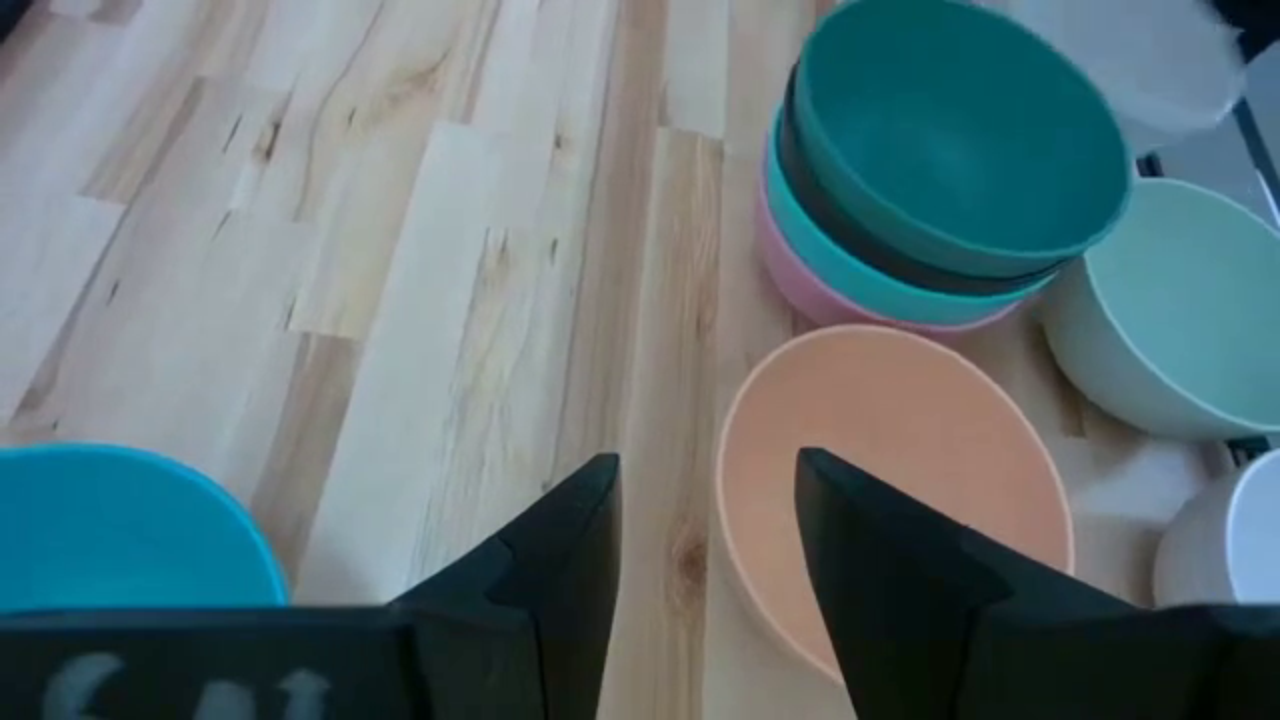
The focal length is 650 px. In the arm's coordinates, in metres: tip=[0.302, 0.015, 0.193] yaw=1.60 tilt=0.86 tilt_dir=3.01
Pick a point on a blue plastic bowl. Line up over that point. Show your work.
Blue plastic bowl: pixel (127, 533)
Going straight down, the gripper lands at: (589, 624)
Error right in the picture ~ -0.171 m
Error up in the picture ~ 0.021 m
Picture right, in the arm's axes = (cos(yaw), sin(yaw)) = (cos(1.60), sin(1.60)) = (-0.029, 1.000)
Picture up, in the arm's axes = (-sin(yaw), cos(yaw)) = (-1.000, -0.029)
Move = error right * picture right + error up * picture up = -0.171 * (-0.029, 1.000) + 0.021 * (-1.000, -0.029) = (-0.016, -0.172) m
Goal = tip + move = (0.302, 0.015) + (-0.016, -0.172) = (0.286, -0.157) m
Length of the move = sqrt((-0.016)**2 + (-0.172)**2) = 0.173 m
Lined up before the move (within 0.02 m)? 0.173 >= 0.02, so no
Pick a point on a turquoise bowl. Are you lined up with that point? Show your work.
Turquoise bowl: pixel (957, 129)
Going straight down, the gripper lands at: (589, 624)
Error right in the picture ~ 0.181 m
Error up in the picture ~ 0.245 m
Picture right, in the arm's axes = (cos(yaw), sin(yaw)) = (cos(1.60), sin(1.60)) = (-0.029, 1.000)
Picture up, in the arm's axes = (-sin(yaw), cos(yaw)) = (-1.000, -0.029)
Move = error right * picture right + error up * picture up = 0.181 * (-0.029, 1.000) + 0.245 * (-1.000, -0.029) = (-0.250, 0.174) m
Goal = tip + move = (0.302, 0.015) + (-0.250, 0.174) = (0.052, 0.189) m
Length of the move = sqrt((-0.250)**2 + 0.174**2) = 0.305 m
Lined up (within 0.02 m)? 0.305 >= 0.02, so no
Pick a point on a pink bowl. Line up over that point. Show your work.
Pink bowl: pixel (825, 307)
Going straight down, the gripper lands at: (589, 624)
Error right in the picture ~ 0.107 m
Error up in the picture ~ 0.146 m
Picture right, in the arm's axes = (cos(yaw), sin(yaw)) = (cos(1.60), sin(1.60)) = (-0.029, 1.000)
Picture up, in the arm's axes = (-sin(yaw), cos(yaw)) = (-1.000, -0.029)
Move = error right * picture right + error up * picture up = 0.107 * (-0.029, 1.000) + 0.146 * (-1.000, -0.029) = (-0.149, 0.103) m
Goal = tip + move = (0.302, 0.015) + (-0.149, 0.103) = (0.153, 0.118) m
Length of the move = sqrt((-0.149)**2 + 0.103**2) = 0.181 m
Lined up before the move (within 0.02 m)? 0.181 >= 0.02, so no
